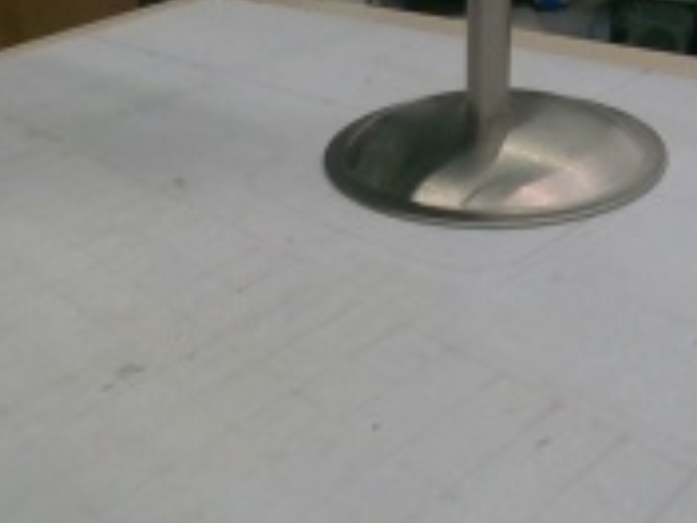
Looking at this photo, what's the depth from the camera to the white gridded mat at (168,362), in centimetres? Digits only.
27.7
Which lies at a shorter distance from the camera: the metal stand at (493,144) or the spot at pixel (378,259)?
spot at pixel (378,259)
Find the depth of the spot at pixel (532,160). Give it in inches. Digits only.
14.7
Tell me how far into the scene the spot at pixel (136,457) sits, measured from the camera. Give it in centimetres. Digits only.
23.9
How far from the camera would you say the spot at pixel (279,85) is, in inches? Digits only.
20.3
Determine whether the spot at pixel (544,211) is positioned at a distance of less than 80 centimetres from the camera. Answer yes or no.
Yes
